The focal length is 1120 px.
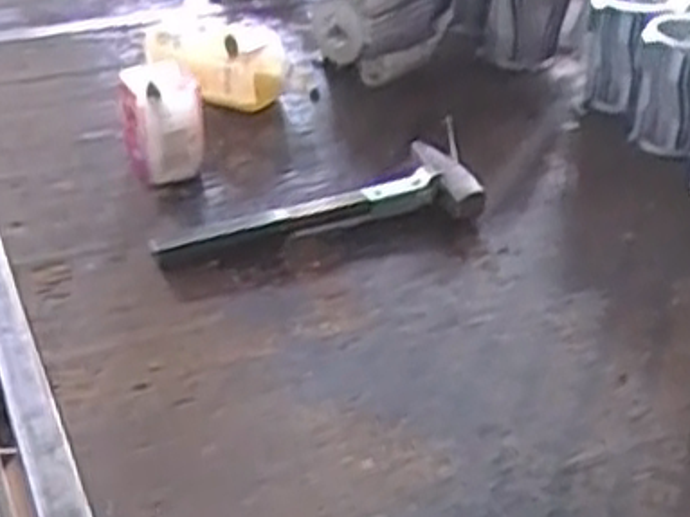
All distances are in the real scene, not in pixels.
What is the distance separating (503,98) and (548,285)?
14.55 inches

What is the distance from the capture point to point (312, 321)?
1.009 metres

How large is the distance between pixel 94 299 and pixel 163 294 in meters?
0.070

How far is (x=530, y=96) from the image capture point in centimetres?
135.9

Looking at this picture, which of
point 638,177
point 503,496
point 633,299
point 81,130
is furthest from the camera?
point 81,130

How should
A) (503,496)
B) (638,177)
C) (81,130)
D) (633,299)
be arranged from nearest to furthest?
(503,496) → (633,299) → (638,177) → (81,130)

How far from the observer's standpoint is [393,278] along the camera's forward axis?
3.417 feet

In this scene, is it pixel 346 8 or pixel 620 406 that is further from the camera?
pixel 346 8

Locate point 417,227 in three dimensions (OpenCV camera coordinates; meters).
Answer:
(0.072, -0.030, 1.110)

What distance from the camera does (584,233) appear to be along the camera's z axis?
1110 millimetres

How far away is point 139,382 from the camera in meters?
0.931

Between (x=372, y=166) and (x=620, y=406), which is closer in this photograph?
(x=620, y=406)

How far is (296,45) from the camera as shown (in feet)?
4.571

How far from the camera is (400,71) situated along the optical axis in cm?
141.1

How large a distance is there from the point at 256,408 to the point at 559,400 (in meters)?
0.253

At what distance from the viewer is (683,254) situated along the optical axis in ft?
3.556

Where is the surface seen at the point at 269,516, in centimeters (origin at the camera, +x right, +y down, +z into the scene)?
(-5.7, 19.3, 82.9)

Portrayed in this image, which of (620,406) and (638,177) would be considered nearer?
(620,406)

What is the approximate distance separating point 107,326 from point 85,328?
0.022 m

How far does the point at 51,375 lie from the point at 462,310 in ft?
1.204

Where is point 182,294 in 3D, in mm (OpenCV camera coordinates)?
(-149, 33, 1028)

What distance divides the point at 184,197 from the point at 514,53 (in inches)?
18.05

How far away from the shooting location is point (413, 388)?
936mm
